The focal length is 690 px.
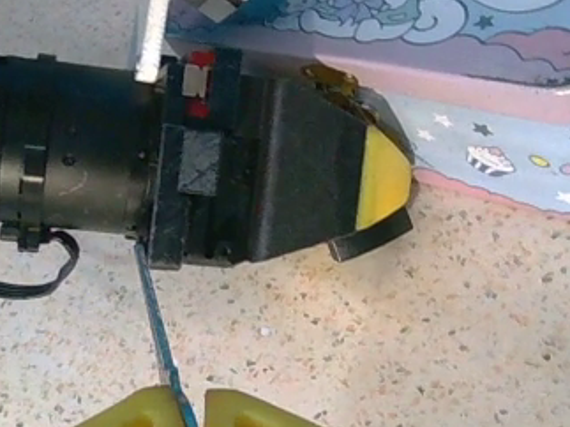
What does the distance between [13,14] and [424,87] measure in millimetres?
403

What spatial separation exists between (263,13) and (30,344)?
0.623ft

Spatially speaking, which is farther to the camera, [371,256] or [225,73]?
[371,256]

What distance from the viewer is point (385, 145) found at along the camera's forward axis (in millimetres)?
236

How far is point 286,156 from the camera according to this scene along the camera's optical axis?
0.711 ft

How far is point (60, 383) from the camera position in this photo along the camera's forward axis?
303mm

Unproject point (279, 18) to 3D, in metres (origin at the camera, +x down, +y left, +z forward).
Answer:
(-0.072, 0.002, 0.253)

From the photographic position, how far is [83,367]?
0.991ft

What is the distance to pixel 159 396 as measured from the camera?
0.087 m

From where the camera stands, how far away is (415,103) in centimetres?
23.1

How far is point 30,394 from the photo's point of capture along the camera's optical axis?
306mm

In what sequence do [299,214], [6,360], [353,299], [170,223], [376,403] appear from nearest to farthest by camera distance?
[170,223] → [299,214] → [376,403] → [353,299] → [6,360]

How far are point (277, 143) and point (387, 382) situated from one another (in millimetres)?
94

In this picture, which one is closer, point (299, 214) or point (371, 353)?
point (299, 214)

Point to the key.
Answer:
(161,339)

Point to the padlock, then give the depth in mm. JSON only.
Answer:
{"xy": [332, 78], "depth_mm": 239}

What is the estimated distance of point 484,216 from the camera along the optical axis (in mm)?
267

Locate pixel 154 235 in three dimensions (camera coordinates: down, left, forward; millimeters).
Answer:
(6, 36, 190)
